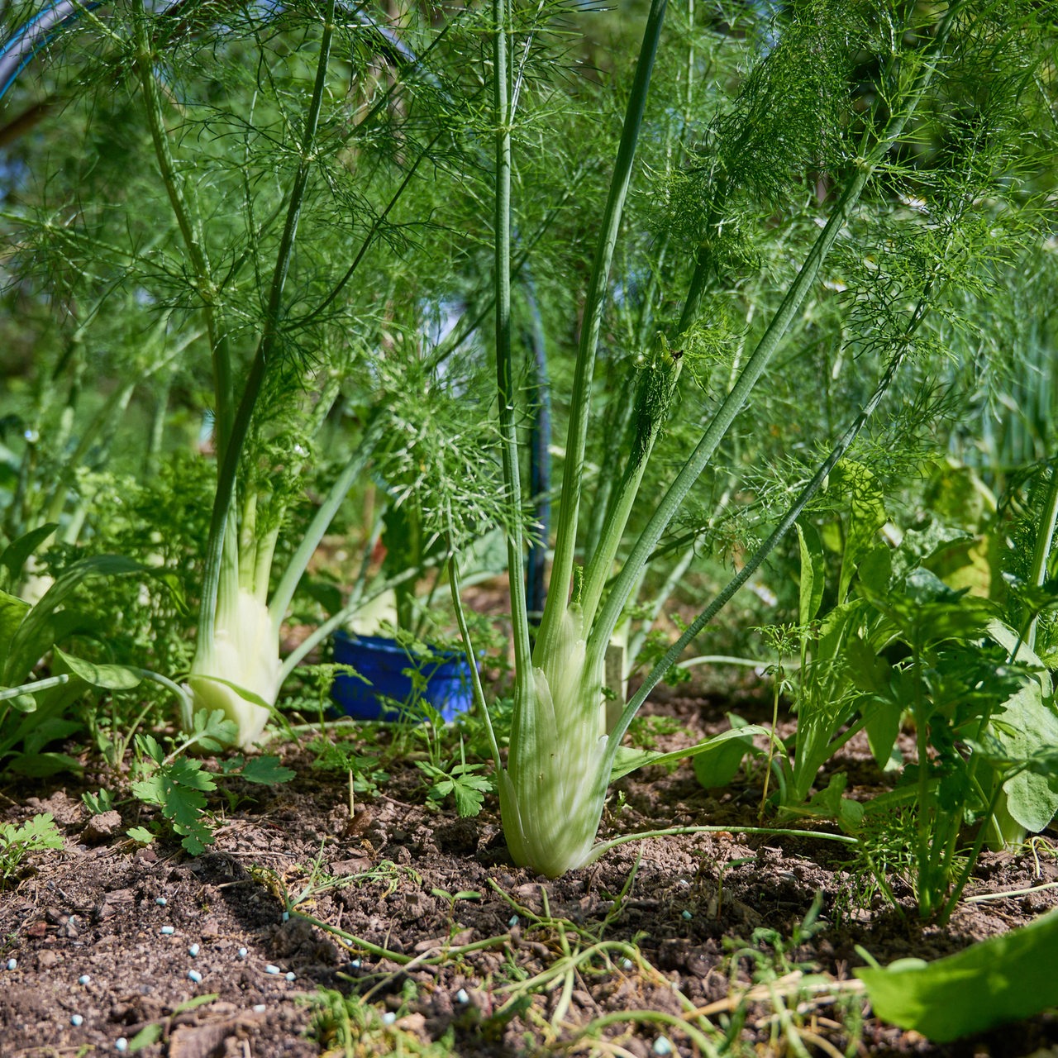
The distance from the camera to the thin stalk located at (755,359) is 599 mm.
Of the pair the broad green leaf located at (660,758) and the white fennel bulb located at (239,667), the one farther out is the white fennel bulb.
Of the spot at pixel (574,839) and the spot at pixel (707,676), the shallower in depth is the spot at pixel (574,839).
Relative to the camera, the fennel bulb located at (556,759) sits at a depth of 622 mm.
